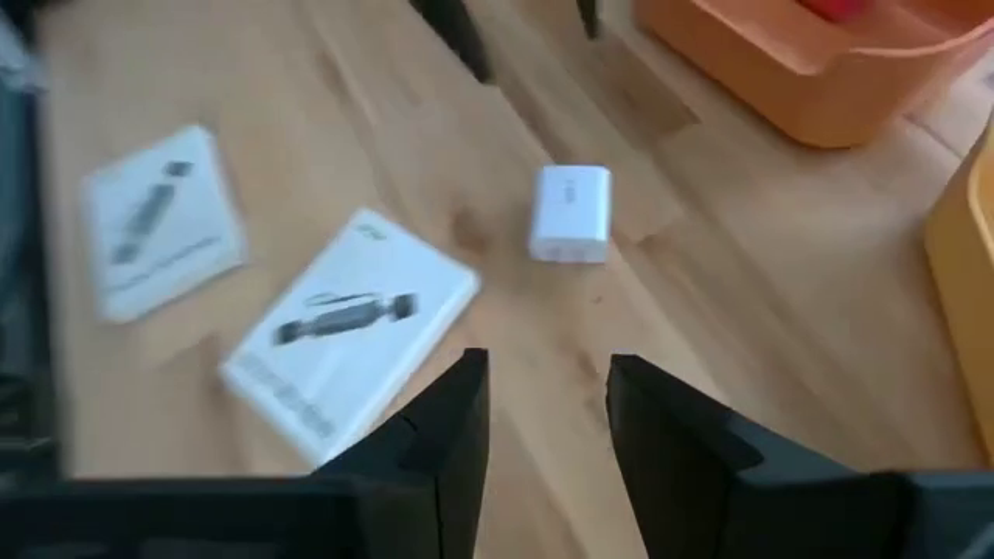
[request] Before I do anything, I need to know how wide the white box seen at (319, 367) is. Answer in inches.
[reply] 4.6 inches
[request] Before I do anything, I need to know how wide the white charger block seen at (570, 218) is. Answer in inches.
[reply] 1.5 inches
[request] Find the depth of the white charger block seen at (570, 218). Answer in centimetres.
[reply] 25.3 centimetres
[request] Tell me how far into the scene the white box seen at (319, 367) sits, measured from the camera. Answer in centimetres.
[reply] 25.3 centimetres
